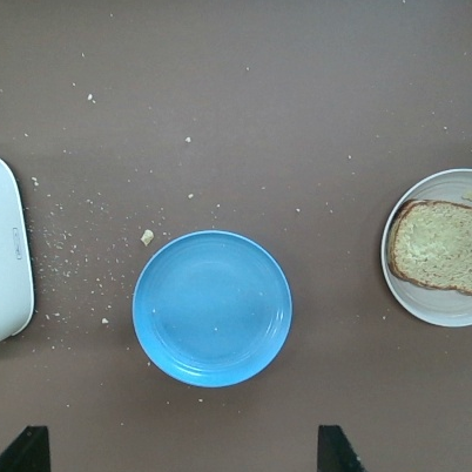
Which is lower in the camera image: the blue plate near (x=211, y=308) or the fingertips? The fingertips.
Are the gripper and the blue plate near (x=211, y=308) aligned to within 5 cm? Yes.
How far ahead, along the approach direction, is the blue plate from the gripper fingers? Roughly 42.0 cm.
